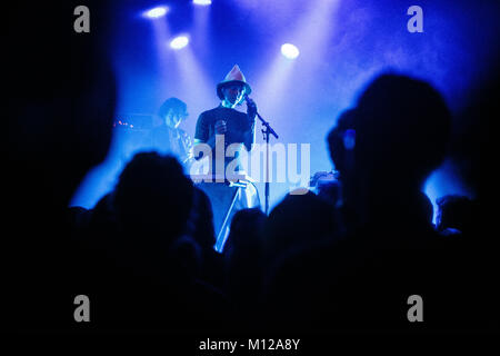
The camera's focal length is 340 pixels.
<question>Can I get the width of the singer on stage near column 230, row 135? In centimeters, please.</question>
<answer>51 centimetres</answer>
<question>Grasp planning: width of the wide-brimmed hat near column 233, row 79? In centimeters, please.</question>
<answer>28 centimetres</answer>
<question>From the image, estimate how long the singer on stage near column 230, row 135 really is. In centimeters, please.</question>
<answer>168 centimetres</answer>
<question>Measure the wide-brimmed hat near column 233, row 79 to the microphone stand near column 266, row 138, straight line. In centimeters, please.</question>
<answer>64 centimetres</answer>
